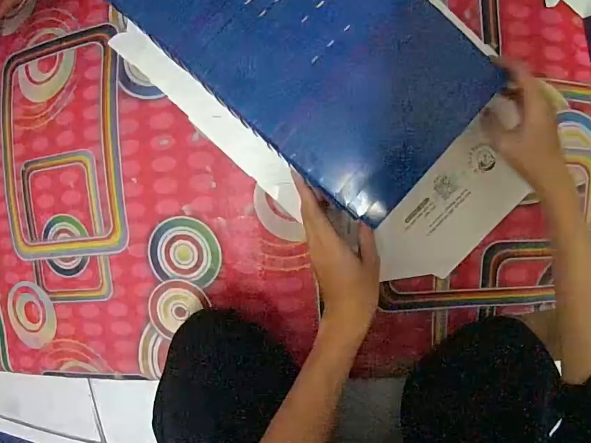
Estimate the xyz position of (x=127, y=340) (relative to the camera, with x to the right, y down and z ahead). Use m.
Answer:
(-0.219, 0.143, 0.500)

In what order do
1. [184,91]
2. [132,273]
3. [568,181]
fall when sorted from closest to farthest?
[568,181] < [184,91] < [132,273]

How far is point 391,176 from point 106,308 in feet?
1.268

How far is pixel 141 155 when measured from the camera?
0.466 metres

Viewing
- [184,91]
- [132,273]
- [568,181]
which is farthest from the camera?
[132,273]

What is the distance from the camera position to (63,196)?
480 mm

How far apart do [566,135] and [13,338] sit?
2.534 ft

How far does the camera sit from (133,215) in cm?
48.0

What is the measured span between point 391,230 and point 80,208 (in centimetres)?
37.0

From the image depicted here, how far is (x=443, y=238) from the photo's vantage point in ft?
1.500

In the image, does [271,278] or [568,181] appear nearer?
[568,181]

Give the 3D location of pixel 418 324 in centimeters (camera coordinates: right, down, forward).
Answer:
(14.1, 11.9, 47.0)

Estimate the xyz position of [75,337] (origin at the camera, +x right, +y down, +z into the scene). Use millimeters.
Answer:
(-299, 143, 504)

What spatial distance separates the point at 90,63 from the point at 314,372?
0.430m

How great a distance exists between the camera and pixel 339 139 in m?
0.331

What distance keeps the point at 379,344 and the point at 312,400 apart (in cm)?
14.0

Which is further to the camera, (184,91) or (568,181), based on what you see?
(184,91)

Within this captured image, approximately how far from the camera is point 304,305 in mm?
488

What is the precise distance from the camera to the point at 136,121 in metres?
0.457

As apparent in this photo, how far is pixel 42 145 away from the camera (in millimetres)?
468

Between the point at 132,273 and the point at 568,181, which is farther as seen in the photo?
the point at 132,273

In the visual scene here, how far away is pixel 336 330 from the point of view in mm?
387

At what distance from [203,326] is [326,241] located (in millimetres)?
174
